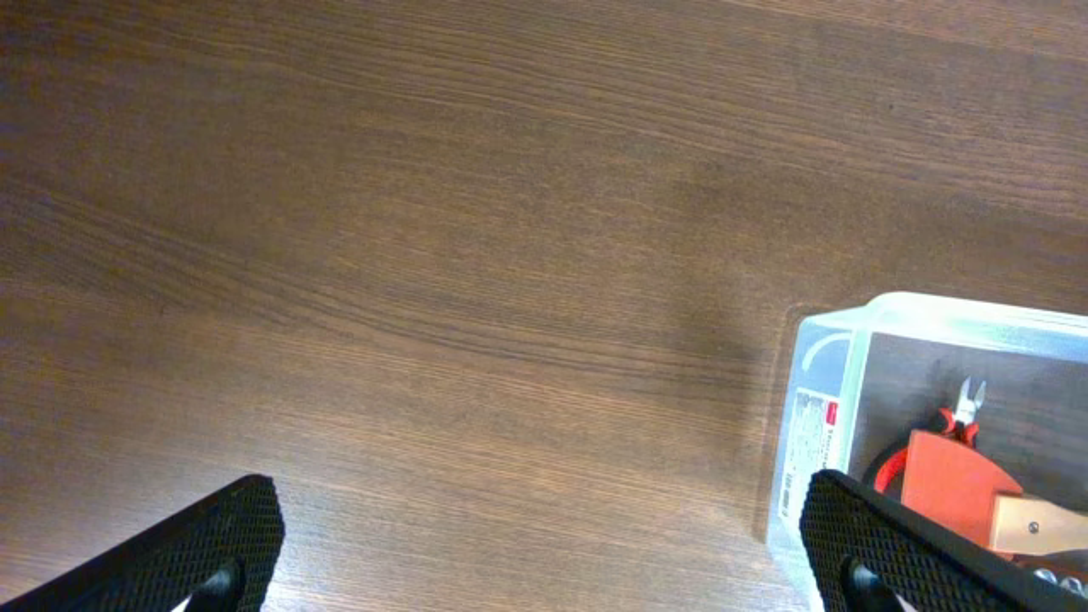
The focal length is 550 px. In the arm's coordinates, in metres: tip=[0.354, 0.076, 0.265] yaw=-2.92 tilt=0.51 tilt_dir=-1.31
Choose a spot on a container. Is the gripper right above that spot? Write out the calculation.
Container: at (889, 354)
Where the gripper would land: (552, 379)
Error right in the picture ≈ 0.226 m
Error up in the picture ≈ 0.020 m
Picture right, in the arm's axes = (cos(yaw), sin(yaw)) = (cos(-2.92), sin(-2.92)) = (-0.976, -0.220)
Picture up, in the arm's axes = (-sin(yaw), cos(yaw)) = (0.220, -0.976)
Move = error right × picture right + error up × picture up = 0.226 × (-0.976, -0.220) + 0.020 × (0.220, -0.976) = (-0.216, -0.069) m
Target = tip + move = (0.354, 0.076) + (-0.216, -0.069) = (0.138, 0.007) m
Distance to move = √((-0.216)² + (-0.069)²) = 0.227 m
Lined up (within 0.02 m)? 0.227 ≥ 0.02, so no
